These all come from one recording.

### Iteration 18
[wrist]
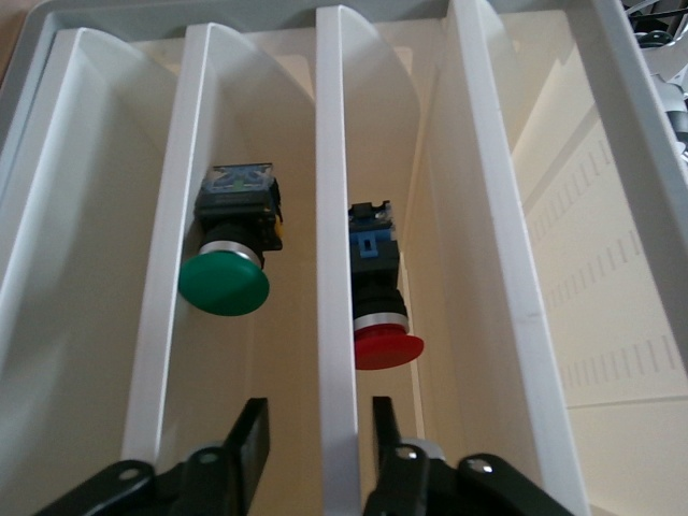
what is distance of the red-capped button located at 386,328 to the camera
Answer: 7.3 inches
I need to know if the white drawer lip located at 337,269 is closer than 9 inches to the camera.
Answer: yes
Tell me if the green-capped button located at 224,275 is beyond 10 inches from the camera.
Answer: no
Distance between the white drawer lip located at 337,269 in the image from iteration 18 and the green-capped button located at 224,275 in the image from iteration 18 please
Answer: 2.0 inches

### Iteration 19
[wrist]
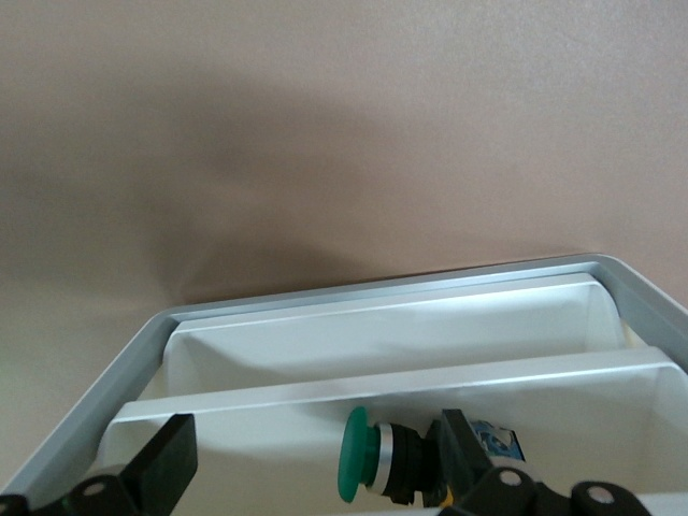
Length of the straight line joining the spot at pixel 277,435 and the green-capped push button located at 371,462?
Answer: 1.9 inches
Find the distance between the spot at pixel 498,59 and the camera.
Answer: 7.9 inches
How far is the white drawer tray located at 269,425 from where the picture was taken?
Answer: 7.5 inches
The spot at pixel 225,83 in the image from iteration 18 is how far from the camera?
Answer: 9.3 inches
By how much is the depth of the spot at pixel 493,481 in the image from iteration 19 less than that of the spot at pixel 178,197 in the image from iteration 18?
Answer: 2.8 inches

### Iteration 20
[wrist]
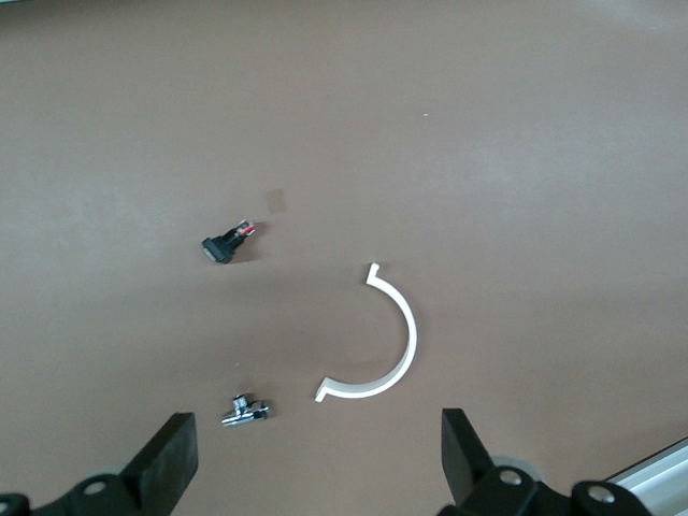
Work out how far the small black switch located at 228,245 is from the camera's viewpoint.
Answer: 20.3 inches
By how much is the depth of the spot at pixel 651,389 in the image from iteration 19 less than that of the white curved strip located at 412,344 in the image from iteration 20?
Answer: 14.2 inches
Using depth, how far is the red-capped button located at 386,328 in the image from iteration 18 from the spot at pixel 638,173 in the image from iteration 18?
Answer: 4.8 inches
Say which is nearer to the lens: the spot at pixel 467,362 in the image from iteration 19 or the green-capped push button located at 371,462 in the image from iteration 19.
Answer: the green-capped push button located at 371,462 in the image from iteration 19
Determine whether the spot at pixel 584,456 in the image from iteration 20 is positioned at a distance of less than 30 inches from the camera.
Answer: yes
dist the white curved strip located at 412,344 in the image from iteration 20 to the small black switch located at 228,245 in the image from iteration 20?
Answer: 10.3 inches
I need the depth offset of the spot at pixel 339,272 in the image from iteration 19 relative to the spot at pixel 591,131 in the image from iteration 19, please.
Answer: 1.9 inches
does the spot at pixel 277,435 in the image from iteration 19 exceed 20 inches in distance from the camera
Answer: no
